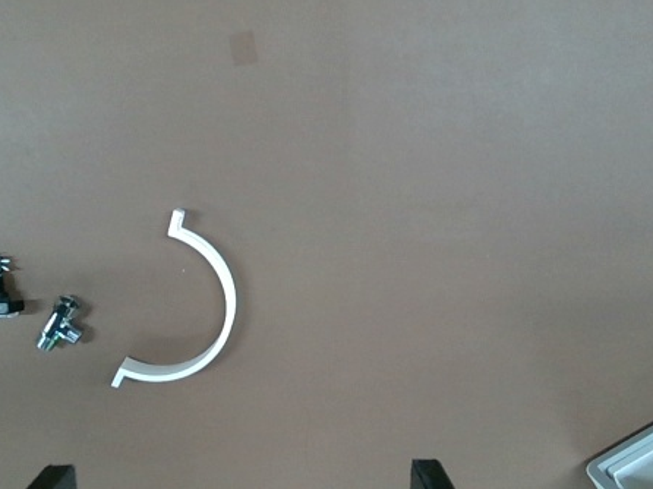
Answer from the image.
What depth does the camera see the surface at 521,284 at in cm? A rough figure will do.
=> about 58 centimeters
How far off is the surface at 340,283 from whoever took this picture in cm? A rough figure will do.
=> about 57 centimeters
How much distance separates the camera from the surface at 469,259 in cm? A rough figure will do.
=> about 58 centimeters
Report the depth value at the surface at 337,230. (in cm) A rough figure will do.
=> about 56 centimeters
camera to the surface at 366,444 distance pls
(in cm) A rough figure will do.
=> about 60 centimeters
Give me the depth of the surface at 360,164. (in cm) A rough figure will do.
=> about 56 centimeters
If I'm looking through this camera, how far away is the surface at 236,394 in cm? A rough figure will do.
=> about 58 centimeters
